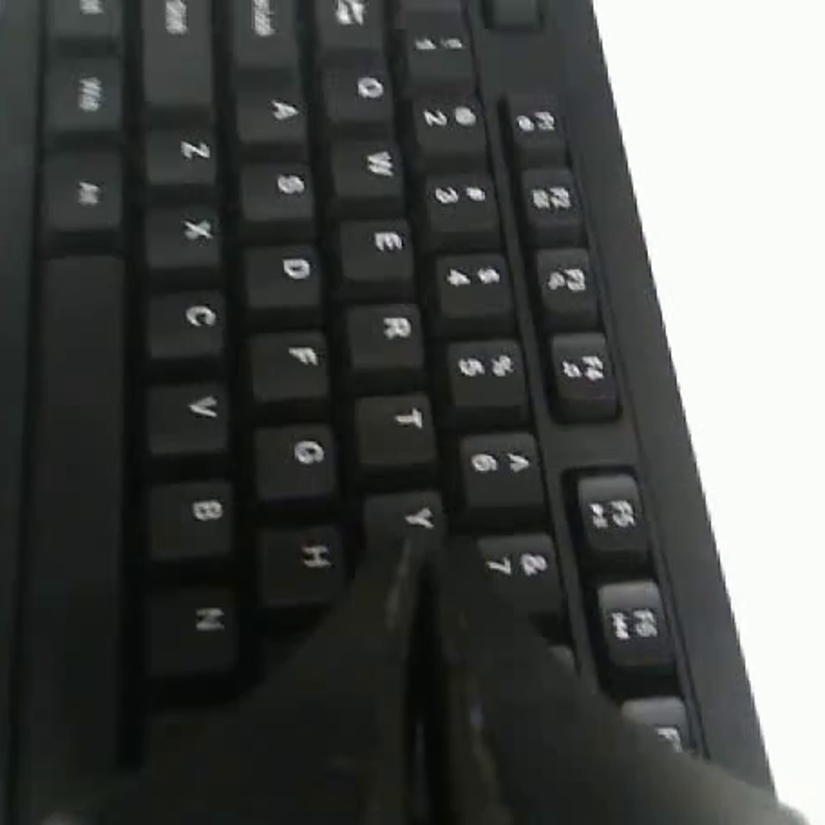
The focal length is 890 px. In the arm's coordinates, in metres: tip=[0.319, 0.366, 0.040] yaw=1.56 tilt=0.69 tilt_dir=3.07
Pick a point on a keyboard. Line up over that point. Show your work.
Keyboard: pixel (301, 293)
Going straight down, the gripper lands at: (405, 660)
Offset right in the picture ≈ -0.022 m
Offset up in the picture ≈ 0.069 m
Picture right, in the arm's axes = (cos(yaw), sin(yaw)) = (cos(1.56), sin(1.56)) = (0.011, 1.000)
Picture up, in the arm's axes = (-sin(yaw), cos(yaw)) = (-1.000, 0.011)
Move = offset right × picture right + offset up × picture up = -0.022 × (0.011, 1.000) + 0.069 × (-1.000, 0.011) = (-0.069, -0.021) m
New position = tip + move = (0.319, 0.366) + (-0.069, -0.021) = (0.250, 0.345) m
Distance to move = √((-0.069)² + (-0.021)²) = 0.072 m
Already lined up (within 0.02 m)? 0.072 ≥ 0.02, so no
